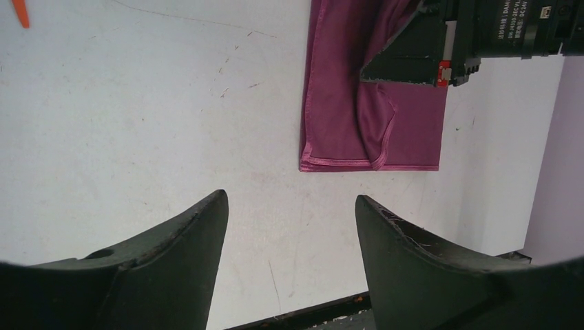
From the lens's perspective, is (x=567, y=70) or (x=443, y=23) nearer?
(x=443, y=23)

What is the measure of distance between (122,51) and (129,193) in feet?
0.38

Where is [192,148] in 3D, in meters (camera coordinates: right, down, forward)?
(-0.092, -0.017, 0.269)

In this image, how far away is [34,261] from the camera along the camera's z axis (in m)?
0.22

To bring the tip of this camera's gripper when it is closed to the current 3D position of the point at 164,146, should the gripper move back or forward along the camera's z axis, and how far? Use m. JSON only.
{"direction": "forward", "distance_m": 0.107}

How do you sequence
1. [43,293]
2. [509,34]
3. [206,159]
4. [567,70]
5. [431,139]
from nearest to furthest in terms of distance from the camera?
1. [43,293]
2. [509,34]
3. [206,159]
4. [431,139]
5. [567,70]

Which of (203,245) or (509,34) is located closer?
(203,245)

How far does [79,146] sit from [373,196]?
33.1 cm

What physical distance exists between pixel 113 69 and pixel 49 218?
0.408 ft

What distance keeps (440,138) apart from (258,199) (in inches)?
12.27

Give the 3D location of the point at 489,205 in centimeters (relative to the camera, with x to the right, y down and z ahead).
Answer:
(38.7, 7.7, 57.9)

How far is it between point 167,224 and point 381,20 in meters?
0.33

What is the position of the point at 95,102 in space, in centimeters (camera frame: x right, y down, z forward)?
(-15.2, -4.9, 22.6)

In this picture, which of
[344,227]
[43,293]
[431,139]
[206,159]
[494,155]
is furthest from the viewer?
[494,155]

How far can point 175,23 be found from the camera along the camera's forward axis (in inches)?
9.65

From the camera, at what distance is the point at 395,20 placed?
1.084 ft

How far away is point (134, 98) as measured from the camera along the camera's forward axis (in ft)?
0.78

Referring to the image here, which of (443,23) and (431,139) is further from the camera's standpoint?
(431,139)

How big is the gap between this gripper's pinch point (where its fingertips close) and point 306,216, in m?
0.20

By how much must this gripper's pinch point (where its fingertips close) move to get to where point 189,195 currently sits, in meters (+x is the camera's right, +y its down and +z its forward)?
(-0.095, 0.009, 0.125)

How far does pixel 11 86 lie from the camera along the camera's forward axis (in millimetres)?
200

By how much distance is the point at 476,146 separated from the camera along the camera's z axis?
51.8 cm

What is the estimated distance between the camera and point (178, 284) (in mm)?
88

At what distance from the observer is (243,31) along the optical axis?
0.903 ft

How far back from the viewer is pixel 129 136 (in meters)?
0.24

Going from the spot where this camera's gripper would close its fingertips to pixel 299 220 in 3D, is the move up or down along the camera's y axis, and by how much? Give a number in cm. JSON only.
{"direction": "down", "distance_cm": 4.5}

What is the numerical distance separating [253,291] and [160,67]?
0.810ft
